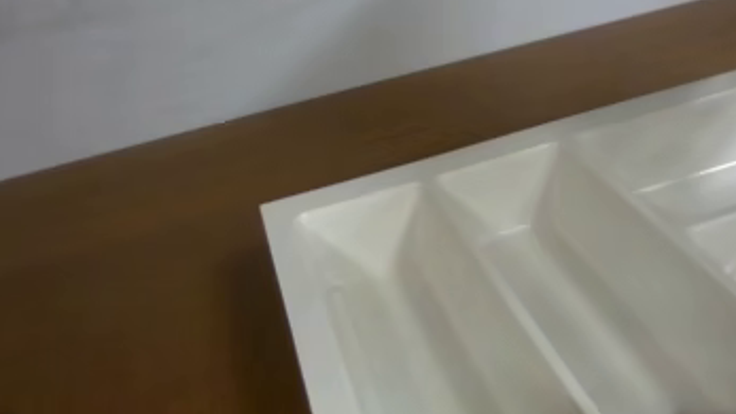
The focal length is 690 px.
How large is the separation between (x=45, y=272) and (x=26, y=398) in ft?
0.389

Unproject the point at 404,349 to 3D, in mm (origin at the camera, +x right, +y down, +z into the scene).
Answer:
(18, 71, 339)

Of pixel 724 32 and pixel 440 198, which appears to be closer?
pixel 440 198

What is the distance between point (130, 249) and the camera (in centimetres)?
46.2

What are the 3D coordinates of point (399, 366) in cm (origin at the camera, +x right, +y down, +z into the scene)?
(1.5, 7.7, 33.0)

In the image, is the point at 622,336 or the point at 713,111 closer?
the point at 622,336

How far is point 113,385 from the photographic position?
1.156ft

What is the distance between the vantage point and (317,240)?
0.376 meters

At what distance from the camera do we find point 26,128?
57.5 centimetres

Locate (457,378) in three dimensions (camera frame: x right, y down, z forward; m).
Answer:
(0.041, 0.080, 0.317)

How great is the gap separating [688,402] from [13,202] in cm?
50.4

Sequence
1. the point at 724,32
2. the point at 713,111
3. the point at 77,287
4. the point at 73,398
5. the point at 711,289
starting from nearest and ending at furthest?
the point at 711,289, the point at 73,398, the point at 713,111, the point at 77,287, the point at 724,32

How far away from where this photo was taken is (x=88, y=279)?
0.441 m

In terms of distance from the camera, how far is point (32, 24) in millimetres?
540

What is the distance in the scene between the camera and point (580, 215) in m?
0.373

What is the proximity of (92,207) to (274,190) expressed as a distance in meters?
0.145

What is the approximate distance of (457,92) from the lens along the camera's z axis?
0.581 m

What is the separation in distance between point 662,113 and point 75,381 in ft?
1.175

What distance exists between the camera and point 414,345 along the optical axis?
341 mm

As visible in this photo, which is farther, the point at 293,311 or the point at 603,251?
the point at 603,251

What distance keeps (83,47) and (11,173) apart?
0.129 metres

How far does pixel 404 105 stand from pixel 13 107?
0.321m

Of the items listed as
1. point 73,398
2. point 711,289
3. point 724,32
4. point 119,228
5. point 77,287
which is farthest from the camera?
point 724,32
